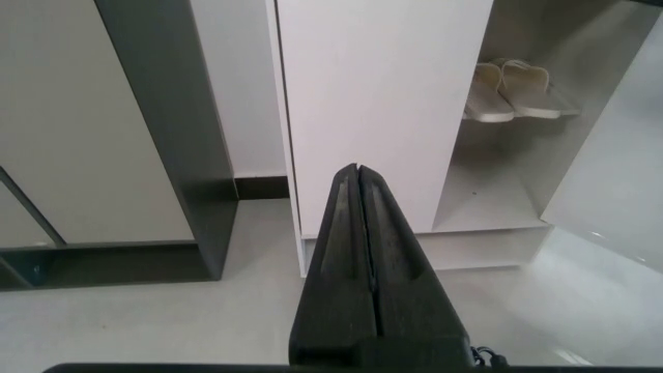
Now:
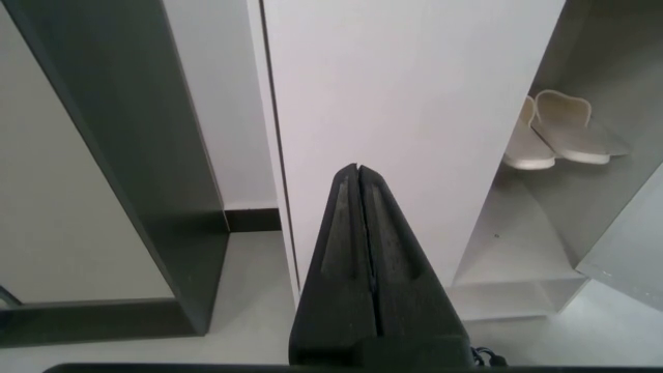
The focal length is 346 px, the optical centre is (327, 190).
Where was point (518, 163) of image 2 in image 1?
[481, 116]
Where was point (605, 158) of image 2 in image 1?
[556, 113]
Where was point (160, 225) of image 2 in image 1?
[184, 173]
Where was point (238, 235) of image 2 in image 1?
[246, 203]
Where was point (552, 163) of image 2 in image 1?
[511, 117]
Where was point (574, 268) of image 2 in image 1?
[539, 218]
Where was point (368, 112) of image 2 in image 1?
[355, 66]
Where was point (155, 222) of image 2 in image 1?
[181, 169]
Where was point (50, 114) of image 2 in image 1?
[109, 67]
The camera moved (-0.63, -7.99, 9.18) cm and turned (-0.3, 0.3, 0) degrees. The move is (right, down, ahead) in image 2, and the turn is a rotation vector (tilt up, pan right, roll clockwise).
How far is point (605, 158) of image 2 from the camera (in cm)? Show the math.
Same point in image 1: (556, 113)
Lens distortion: small
Without the rotation = (556, 113) rotated by (0.3, -0.3, 0) degrees = (554, 111)
Disparity in x = 554 - 605 = -51 px
Pixels from centre = 554 - 327 = 227 px
Depth = (focal length * move right - pixels from centre * move ahead) / disparity = (346 * (-0.63) - 227 * 9.18) / (-51) = (-217.98 - 2083.86) / (-51) = -2301.84 / (-51) = 45.1 cm
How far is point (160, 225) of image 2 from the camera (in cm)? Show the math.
Same point in image 1: (184, 173)
Lens distortion: small
Without the rotation = (184, 173) rotated by (0.3, -0.3, 0) degrees = (182, 171)
Disparity in y = 171 - 225 = -54 px
Pixels from centre = 171 - 190 = -19 px
Depth = (focal length * move down - pixels from centre * move ahead) / disparity = (346 * (-7.99) - (-19) * 9.18) / (-54) = (-2764.54 - (-174.42)) / (-54) = -2590.12 / (-54) = 48.0 cm
